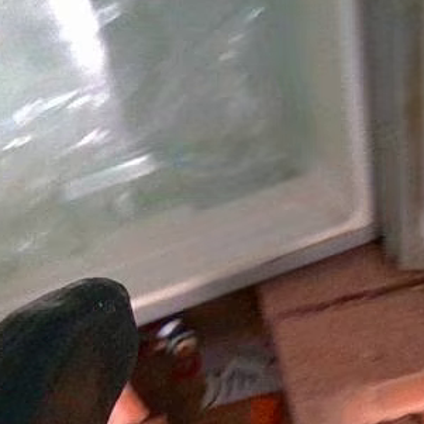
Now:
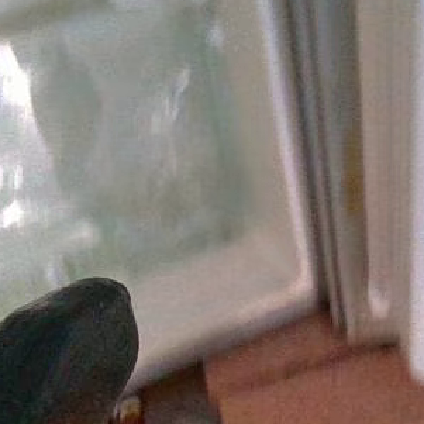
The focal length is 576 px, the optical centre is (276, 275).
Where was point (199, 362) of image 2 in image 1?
[256, 293]
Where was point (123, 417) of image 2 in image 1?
[180, 348]
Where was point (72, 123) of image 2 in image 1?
[148, 55]
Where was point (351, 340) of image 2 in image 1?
[405, 268]
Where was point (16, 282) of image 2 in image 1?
[90, 210]
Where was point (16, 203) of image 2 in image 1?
[93, 133]
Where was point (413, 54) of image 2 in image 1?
out of view
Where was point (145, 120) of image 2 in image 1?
[215, 55]
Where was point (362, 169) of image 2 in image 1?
out of view
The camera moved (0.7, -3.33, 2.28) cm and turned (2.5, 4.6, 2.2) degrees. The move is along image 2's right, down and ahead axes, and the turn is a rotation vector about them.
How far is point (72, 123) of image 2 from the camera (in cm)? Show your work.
In image 1: (148, 55)
Lens distortion: small
Without the rotation = (148, 55) rotated by (-2.5, -4.6, -2.2) degrees = (93, 85)
Disparity in y = 85 − 123 = -38 px
Pixels from centre = 85 − 275 = -190 px
Depth = (focal length × move down − pixels from centre × move ahead) / disparity = (576 × (-3.33) − (-190) × 2.28) / (-38) = (-1918.08 − (-433.2)) / (-38) = -1484.88 / (-38) = 39.1 cm
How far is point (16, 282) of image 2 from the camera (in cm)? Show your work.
In image 1: (90, 210)
Lens distortion: small
Without the rotation = (90, 210) rotated by (-2.5, -4.6, -2.2) degrees = (36, 242)
Disparity in y = 242 − 282 = -40 px
Pixels from centre = 242 − 275 = -33 px
Depth = (focal length × move down − pixels from centre × move ahead) / disparity = (576 × (-3.33) − (-33) × 2.28) / (-40) = (-1918.08 − (-75.24)) / (-40) = -1842.84 / (-40) = 46.1 cm
